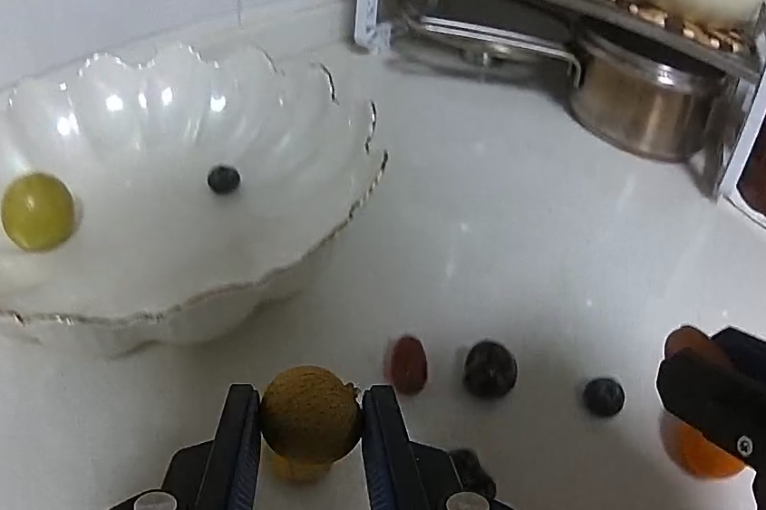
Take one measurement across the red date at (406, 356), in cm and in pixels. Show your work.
Real span ≈ 3.0 cm
Endpoints: (406, 335), (406, 395)
Apparent span = 395 - 335 = 60 px
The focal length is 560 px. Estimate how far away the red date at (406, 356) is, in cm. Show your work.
Distance from the camera = focal length * real span / apparent span = 560 * 3.0 / 60 = 28.0 cm
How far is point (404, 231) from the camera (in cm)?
35.2
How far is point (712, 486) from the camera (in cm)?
21.0
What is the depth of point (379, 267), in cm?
32.7
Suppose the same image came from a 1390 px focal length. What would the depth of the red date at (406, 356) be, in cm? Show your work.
Distance from the camera = focal length * real span / apparent span = 1390 * 3.0 / 60 = 69.5 cm
